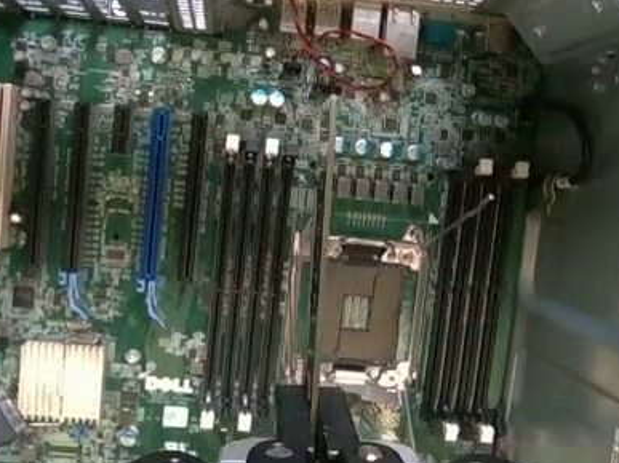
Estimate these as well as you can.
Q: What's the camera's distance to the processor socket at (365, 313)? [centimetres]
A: roughly 35.9 cm
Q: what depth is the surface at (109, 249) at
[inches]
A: roughly 13.2 in
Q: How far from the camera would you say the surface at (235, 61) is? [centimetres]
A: roughly 33.6 cm
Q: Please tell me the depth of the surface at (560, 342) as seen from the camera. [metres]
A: roughly 0.332 m
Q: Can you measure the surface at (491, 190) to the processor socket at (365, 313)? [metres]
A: roughly 0.098 m
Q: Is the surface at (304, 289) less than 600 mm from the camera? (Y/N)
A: Y
